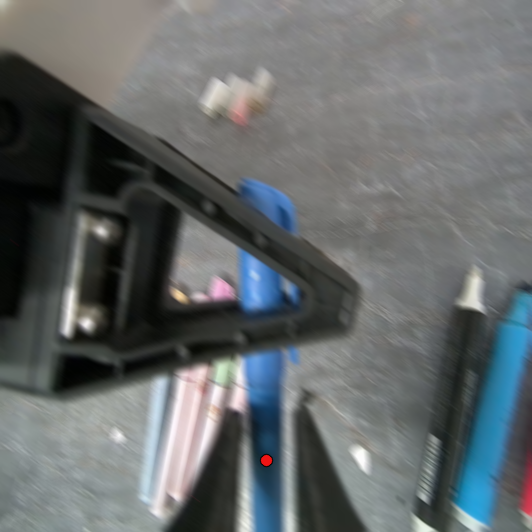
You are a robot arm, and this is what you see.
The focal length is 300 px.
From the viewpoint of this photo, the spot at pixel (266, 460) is 0.09 m away.
